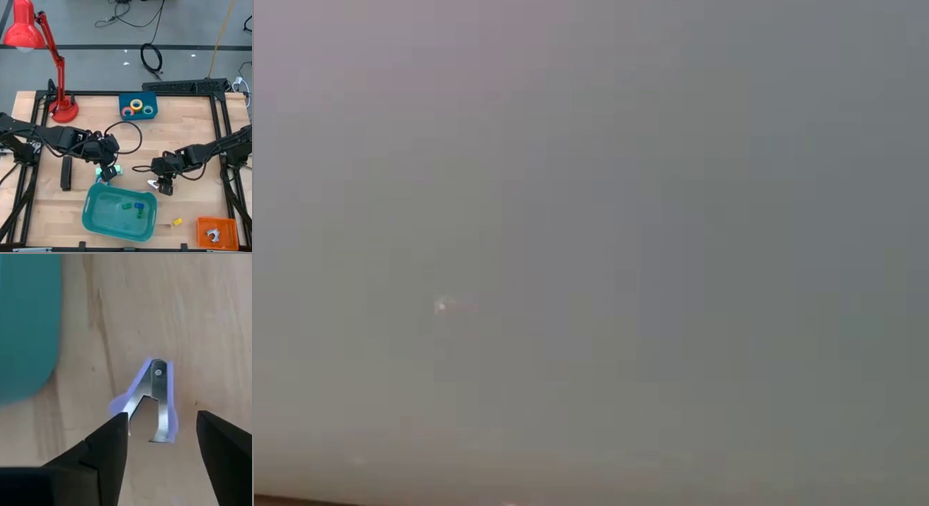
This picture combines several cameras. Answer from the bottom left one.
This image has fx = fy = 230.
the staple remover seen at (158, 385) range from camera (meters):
0.15
